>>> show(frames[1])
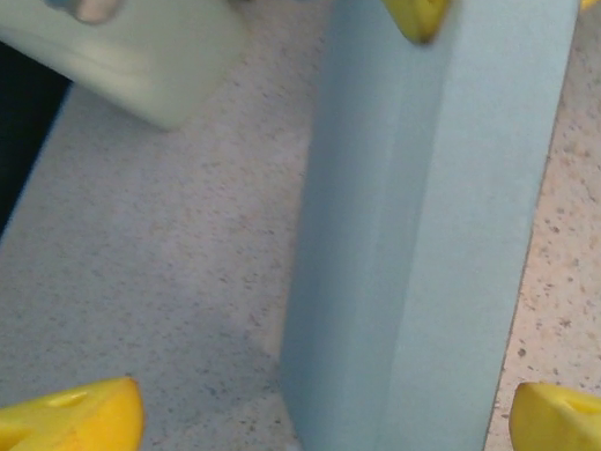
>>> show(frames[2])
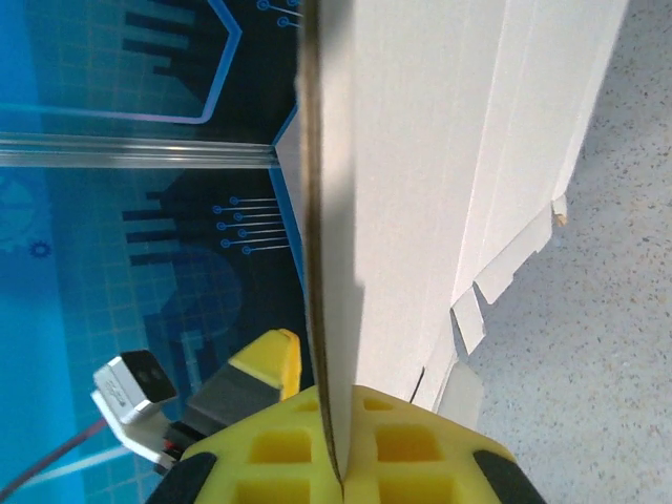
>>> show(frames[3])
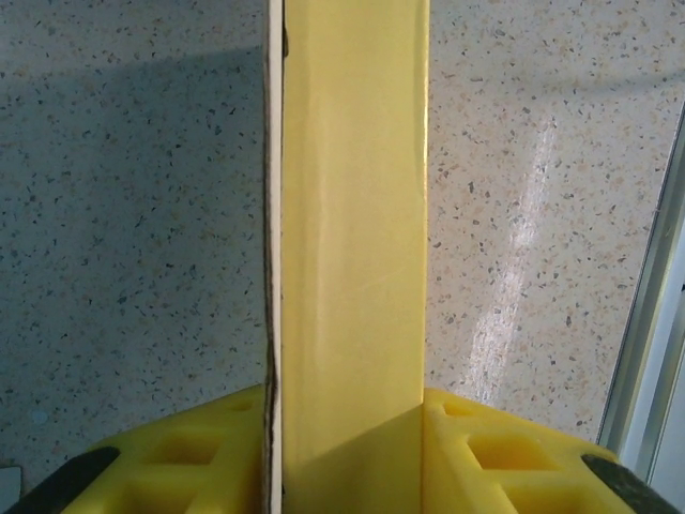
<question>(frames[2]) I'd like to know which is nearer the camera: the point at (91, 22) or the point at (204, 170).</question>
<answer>point at (91, 22)</answer>
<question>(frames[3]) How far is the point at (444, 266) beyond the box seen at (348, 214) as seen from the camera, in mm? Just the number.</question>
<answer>139</answer>
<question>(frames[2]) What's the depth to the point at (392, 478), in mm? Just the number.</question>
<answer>58</answer>
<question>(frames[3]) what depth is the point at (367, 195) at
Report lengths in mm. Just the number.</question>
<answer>74</answer>
